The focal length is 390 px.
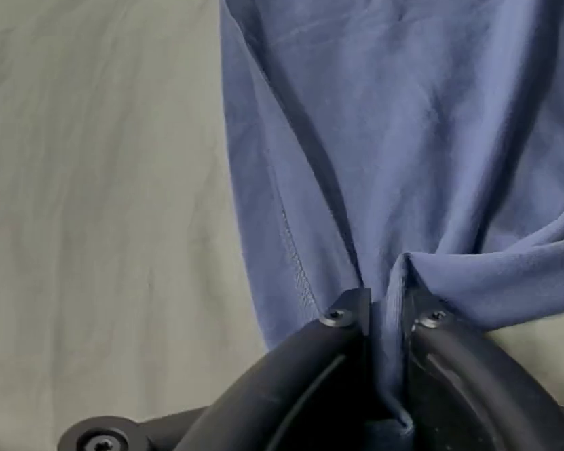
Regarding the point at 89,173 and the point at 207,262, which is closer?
the point at 207,262

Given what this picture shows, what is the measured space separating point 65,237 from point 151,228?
45 mm

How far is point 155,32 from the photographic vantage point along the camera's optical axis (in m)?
0.189

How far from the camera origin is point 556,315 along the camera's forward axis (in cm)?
10.9

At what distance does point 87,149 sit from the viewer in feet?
0.566

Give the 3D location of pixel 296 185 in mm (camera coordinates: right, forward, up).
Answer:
(5, 142, 15)

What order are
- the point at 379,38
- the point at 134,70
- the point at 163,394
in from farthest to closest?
the point at 134,70 > the point at 379,38 > the point at 163,394

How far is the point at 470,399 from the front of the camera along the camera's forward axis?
2.58 inches

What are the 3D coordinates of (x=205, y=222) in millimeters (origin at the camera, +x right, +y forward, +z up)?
(-29, 148, 1)

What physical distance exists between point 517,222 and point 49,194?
0.201 metres

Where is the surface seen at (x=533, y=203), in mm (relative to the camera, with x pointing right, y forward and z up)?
(89, 119, 4)

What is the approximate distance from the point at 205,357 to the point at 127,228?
0.195ft

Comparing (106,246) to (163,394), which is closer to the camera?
(163,394)

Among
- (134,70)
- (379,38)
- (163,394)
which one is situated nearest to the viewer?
(163,394)

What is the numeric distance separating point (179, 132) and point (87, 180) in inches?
1.94

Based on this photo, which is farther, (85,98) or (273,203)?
(85,98)

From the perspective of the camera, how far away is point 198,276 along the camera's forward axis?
5.63 inches

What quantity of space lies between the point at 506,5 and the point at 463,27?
3.5 cm

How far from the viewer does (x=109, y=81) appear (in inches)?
7.26

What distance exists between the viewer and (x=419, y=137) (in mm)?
132

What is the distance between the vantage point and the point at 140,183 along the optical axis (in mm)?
160

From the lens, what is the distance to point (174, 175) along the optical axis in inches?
6.21

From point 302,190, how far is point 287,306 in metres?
0.041
